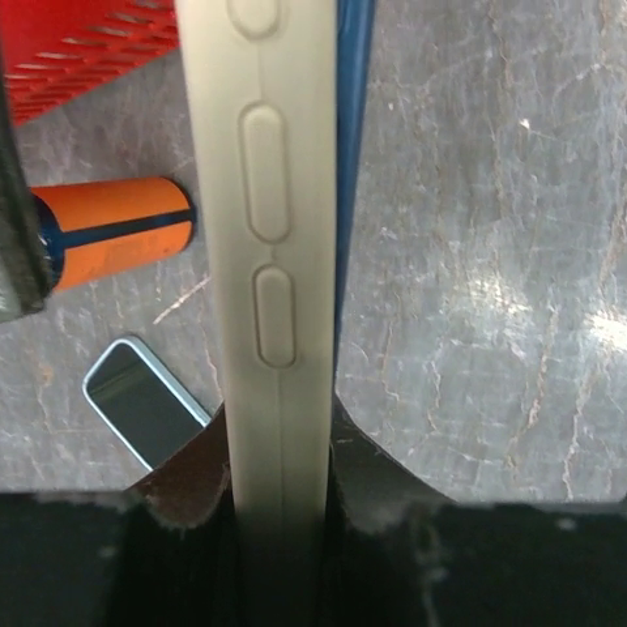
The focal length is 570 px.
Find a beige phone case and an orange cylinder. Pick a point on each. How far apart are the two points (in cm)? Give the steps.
Beige phone case: at (271, 196), depth ≈ 5.1 cm
Orange cylinder: at (114, 229), depth ≈ 31.3 cm
Difference in the image plane ≈ 10.3 cm
Depth difference = 31.3 - 5.1 = 26.2 cm
Distance = sqrt(difference in the image plane^2 + depth difference^2) = sqrt(10.3^2 + 26.2^2) = 28.2 cm
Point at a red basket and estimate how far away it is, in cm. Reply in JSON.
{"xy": [81, 52], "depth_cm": 29.4}
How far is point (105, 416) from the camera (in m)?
0.467
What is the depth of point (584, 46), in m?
0.279
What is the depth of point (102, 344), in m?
0.461
